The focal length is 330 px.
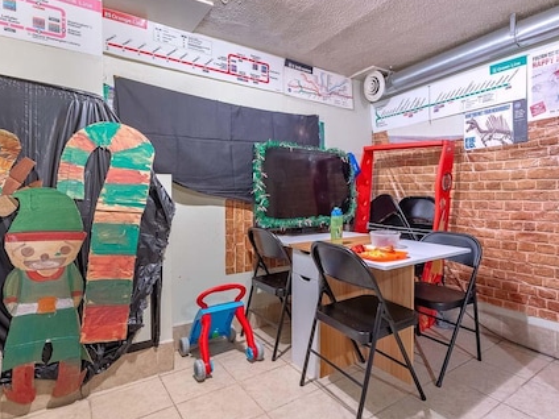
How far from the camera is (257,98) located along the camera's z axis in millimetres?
2911

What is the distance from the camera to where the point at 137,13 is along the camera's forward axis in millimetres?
2415

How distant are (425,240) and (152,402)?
2033 mm

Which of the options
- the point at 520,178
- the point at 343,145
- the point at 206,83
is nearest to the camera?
the point at 520,178

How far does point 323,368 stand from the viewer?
6.75 ft

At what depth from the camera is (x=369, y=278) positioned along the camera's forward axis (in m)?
1.51

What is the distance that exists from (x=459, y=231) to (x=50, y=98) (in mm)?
2938

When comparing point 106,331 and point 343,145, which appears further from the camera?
point 343,145

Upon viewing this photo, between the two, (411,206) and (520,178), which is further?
(411,206)

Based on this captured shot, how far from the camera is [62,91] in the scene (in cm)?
197

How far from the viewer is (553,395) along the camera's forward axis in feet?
5.45

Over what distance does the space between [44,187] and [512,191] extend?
9.83 feet

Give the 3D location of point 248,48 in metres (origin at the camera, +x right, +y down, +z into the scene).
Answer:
(-0.23, -1.33, 2.85)

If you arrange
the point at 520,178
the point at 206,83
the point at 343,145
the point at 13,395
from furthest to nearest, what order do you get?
the point at 343,145
the point at 206,83
the point at 520,178
the point at 13,395

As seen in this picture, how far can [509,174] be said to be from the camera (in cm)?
233

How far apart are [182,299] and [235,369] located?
2.21ft

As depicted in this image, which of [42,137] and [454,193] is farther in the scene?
[454,193]

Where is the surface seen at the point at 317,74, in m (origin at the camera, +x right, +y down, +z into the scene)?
(0.39, -1.29, 3.22)

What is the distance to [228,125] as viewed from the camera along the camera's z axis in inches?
107

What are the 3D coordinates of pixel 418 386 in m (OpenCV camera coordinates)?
(0.74, 0.94, 1.66)

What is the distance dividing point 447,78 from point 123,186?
2666mm

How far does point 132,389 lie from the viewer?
6.73 ft

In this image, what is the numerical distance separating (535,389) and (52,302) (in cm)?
273
